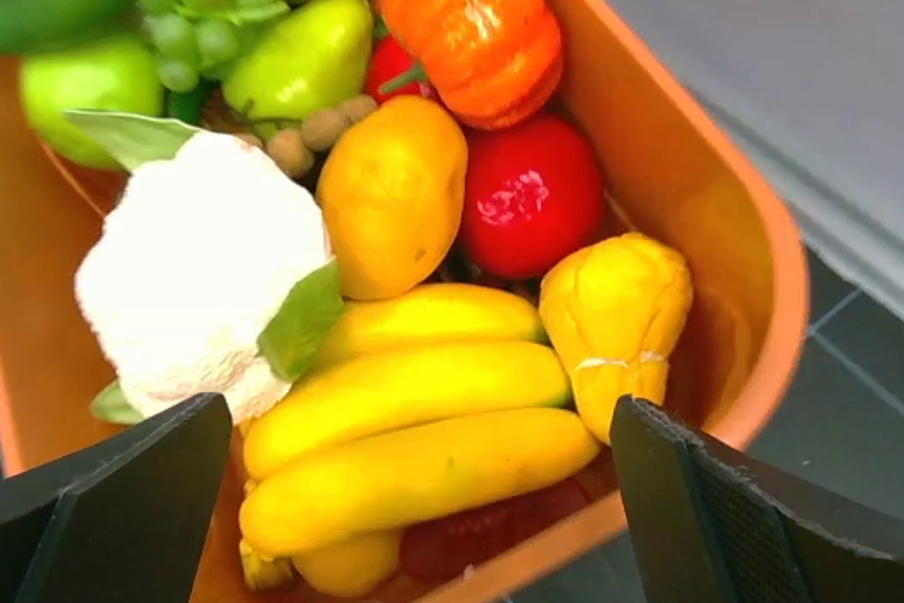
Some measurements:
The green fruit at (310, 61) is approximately 4.8 cm in width.
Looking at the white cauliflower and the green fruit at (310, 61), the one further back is the green fruit.
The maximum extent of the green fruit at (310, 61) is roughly 8.0 cm.
